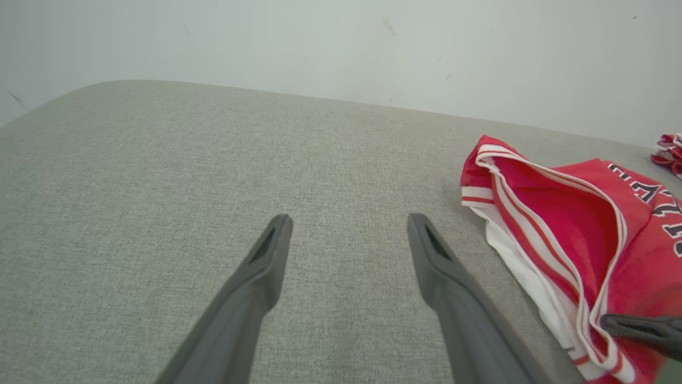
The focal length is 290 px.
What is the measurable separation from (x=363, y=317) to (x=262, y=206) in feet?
0.341

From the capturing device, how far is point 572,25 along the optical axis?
1.978ft

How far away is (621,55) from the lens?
2.126 feet

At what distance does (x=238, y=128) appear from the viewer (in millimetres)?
300

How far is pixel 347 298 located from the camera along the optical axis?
0.556ft

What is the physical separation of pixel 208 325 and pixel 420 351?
0.417ft

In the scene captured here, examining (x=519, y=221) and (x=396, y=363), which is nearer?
(x=396, y=363)

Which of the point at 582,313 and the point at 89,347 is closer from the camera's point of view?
the point at 89,347

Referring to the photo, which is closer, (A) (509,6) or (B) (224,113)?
(B) (224,113)

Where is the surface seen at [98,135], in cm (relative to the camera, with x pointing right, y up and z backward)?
(-23.0, 5.4, -26.6)

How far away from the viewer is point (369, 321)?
6.36 inches

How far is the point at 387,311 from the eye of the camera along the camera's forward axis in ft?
0.547

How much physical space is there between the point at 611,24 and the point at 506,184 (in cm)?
72.6

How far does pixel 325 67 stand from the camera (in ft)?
2.099

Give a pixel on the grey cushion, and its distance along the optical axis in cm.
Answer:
(142, 152), 24.9 cm

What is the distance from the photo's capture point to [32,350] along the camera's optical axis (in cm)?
13.0

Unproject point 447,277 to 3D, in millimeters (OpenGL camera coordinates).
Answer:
(27, -22, -75)

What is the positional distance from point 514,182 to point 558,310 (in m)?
0.087
